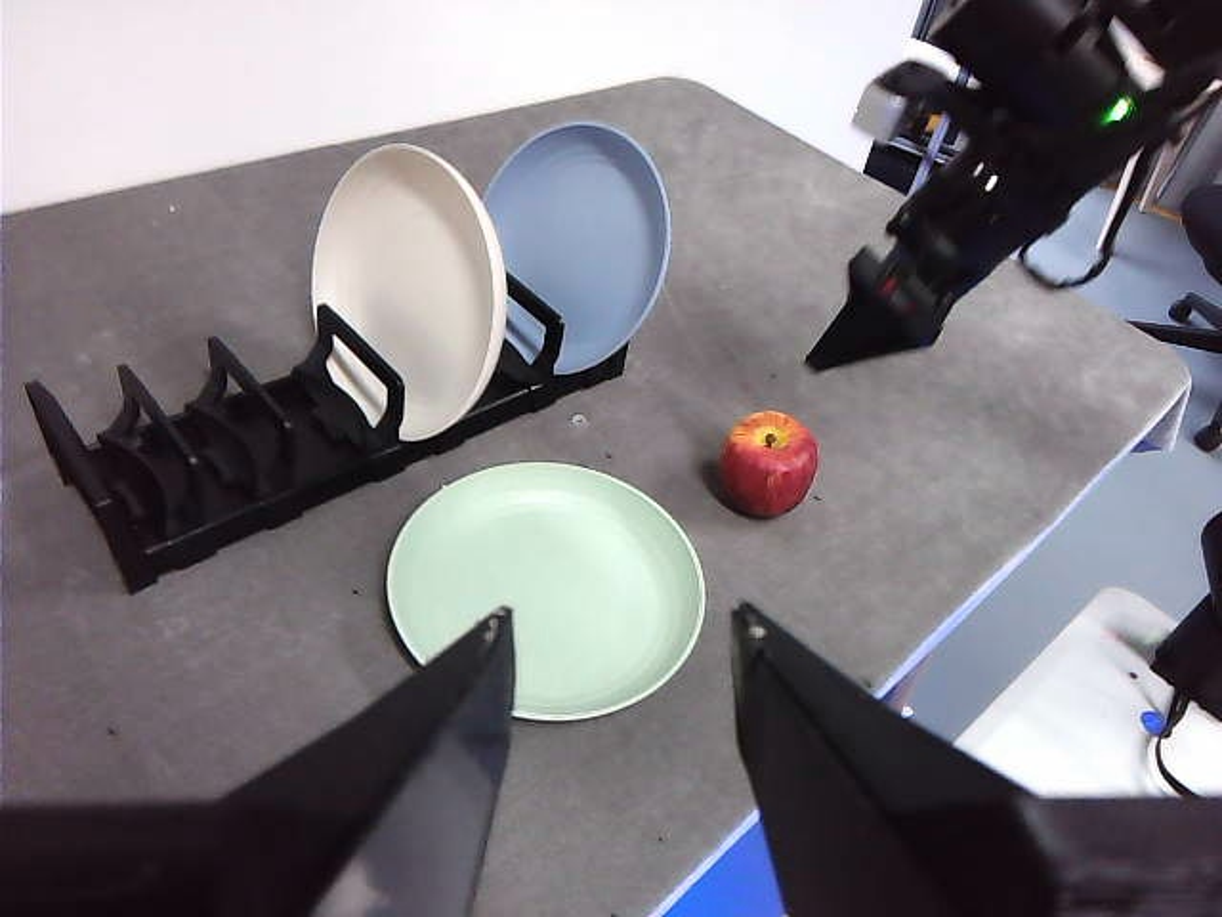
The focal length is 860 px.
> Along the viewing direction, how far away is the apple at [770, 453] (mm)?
roughly 612 millimeters
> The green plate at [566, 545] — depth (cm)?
roughly 59.1 centimeters
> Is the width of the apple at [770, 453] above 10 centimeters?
no
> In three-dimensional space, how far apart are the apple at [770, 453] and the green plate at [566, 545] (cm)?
roughly 15.7 centimeters
